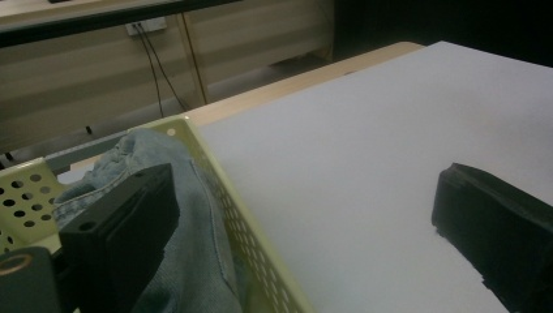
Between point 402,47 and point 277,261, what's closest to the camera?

point 277,261

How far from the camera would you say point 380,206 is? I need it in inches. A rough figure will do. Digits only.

12

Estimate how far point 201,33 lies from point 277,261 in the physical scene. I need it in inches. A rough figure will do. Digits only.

58

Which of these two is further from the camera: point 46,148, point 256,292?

point 46,148

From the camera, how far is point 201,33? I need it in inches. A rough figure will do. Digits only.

56

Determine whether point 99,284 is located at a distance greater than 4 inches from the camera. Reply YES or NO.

NO

